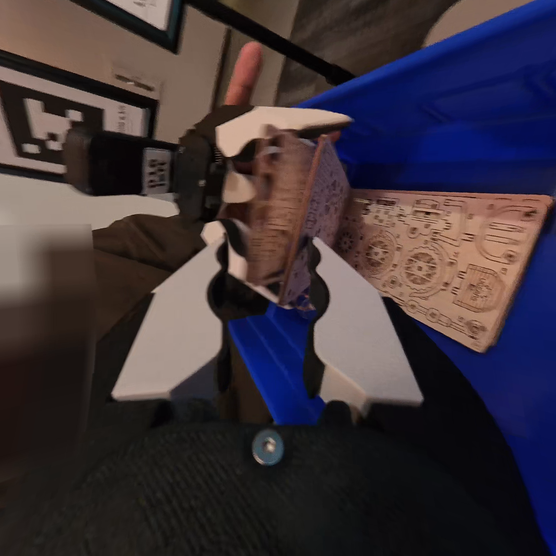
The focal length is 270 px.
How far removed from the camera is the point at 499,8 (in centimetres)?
17.6

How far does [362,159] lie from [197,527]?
28.0 centimetres

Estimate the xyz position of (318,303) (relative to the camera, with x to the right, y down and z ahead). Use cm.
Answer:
(1.5, 0.9, 10.1)

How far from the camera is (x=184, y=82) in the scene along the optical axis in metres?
3.966

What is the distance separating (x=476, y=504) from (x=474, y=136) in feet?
0.593

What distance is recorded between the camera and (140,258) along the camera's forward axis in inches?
19.49

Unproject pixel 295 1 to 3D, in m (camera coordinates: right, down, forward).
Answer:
(0.144, -2.302, 2.089)

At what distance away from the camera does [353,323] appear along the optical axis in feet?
0.272

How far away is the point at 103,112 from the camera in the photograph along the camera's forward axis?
0.468m

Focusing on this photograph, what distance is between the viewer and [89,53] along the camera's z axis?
336.8 centimetres

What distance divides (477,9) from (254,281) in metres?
0.258

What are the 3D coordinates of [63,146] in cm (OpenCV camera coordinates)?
(-14.1, -8.7, 16.7)

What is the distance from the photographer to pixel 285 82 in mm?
2122

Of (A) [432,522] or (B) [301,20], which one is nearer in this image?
(A) [432,522]

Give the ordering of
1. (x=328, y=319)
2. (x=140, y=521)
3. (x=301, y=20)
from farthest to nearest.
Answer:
(x=301, y=20) → (x=328, y=319) → (x=140, y=521)

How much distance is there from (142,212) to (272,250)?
2562 millimetres

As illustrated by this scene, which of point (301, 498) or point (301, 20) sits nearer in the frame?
point (301, 498)

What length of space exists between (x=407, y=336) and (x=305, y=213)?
0.295 ft

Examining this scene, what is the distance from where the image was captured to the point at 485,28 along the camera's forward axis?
0.294 ft

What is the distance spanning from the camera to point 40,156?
0.508 meters

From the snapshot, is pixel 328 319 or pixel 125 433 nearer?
pixel 125 433

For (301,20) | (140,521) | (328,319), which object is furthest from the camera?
(301,20)

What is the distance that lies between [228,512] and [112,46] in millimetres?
5223
